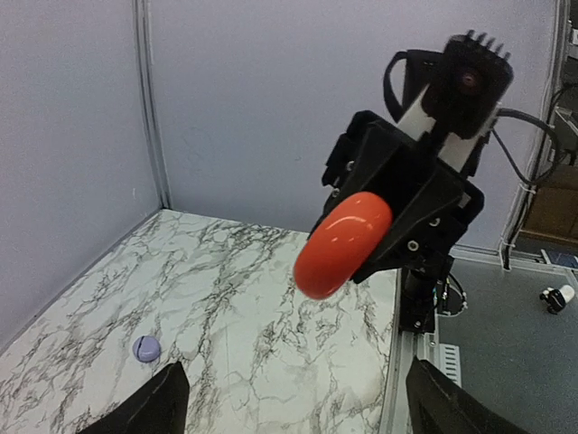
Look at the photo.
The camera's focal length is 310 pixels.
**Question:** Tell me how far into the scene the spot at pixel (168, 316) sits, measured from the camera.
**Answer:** 53.4 cm

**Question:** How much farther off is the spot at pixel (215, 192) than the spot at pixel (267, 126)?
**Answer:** 14.7 cm

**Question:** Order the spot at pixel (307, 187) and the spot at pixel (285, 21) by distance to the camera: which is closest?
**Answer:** the spot at pixel (285, 21)

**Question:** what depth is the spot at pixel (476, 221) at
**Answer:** 66.9 cm

